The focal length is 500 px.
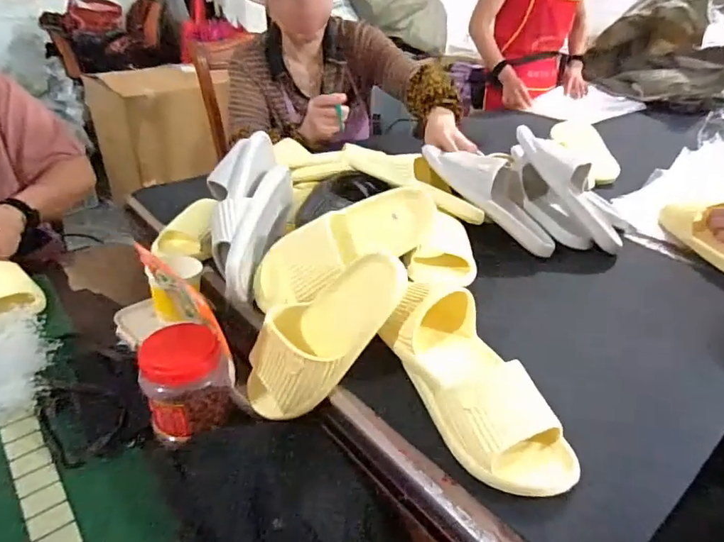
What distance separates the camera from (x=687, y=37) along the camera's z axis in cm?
167.3

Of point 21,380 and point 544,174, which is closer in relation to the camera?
point 21,380

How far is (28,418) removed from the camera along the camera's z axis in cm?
65.2

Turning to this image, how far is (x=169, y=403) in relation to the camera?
23.32 inches

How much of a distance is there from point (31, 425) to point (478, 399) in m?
0.55

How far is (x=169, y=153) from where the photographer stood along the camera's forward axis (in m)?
2.32

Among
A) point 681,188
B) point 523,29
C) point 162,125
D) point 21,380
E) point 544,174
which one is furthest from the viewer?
point 162,125

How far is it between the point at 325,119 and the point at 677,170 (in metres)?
0.78

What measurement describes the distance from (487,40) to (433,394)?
1.42m

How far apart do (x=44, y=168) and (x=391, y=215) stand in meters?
0.78

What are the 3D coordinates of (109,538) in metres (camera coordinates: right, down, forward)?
(-0.256, 0.272, 0.528)

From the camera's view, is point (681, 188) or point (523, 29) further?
point (523, 29)

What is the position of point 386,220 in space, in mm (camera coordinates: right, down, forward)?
(34, -70, 691)

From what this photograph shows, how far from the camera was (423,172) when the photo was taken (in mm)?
880

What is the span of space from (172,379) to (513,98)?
1379mm

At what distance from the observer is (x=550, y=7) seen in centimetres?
153.4

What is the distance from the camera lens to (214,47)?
1567 millimetres

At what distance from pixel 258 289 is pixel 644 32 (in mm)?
1843

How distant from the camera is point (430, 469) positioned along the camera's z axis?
0.49 meters

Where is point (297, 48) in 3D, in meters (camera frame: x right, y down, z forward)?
(-0.149, -0.520, 1.182)

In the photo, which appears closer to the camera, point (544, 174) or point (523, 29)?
point (544, 174)

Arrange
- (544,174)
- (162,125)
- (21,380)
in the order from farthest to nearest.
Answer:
1. (162,125)
2. (544,174)
3. (21,380)

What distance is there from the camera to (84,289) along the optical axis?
34.90 inches
